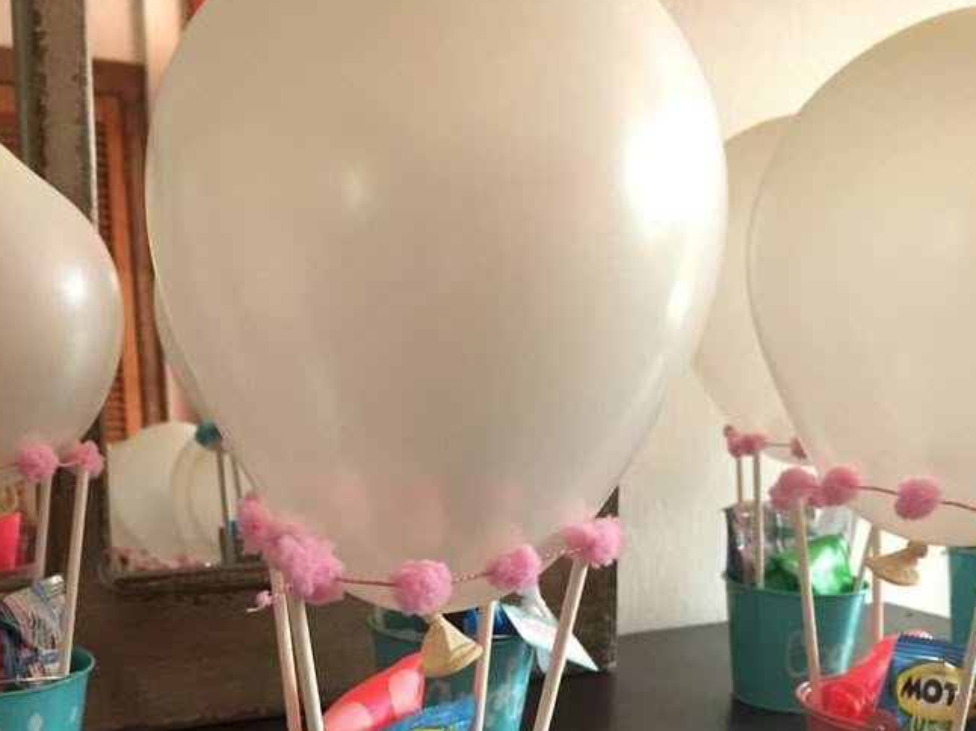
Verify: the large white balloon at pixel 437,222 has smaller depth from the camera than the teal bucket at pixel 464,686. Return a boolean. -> true
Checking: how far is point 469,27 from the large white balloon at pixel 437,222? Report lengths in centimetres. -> 6.9 cm
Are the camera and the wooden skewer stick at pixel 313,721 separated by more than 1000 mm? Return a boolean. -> false
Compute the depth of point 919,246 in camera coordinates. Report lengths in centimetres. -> 77.5 cm
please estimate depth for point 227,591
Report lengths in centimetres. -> 110.6 cm
